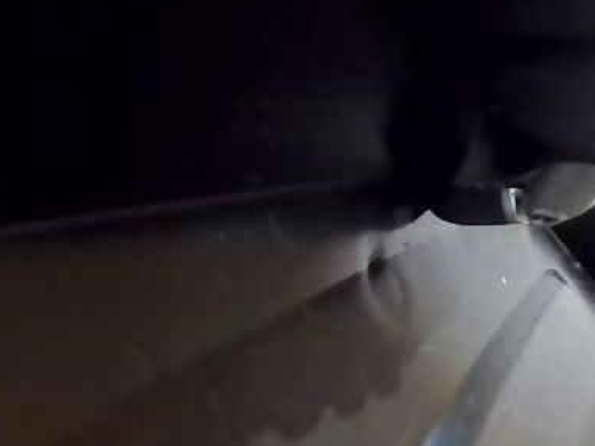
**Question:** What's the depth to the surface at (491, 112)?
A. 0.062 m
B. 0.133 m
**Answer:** B

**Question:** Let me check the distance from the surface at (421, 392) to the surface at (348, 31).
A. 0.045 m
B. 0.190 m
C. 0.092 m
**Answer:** C

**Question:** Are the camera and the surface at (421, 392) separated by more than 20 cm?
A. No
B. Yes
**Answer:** A

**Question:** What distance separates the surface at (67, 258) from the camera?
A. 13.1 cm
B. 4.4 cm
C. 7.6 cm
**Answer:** C

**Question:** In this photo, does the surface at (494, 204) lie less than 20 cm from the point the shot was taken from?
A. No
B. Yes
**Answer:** B

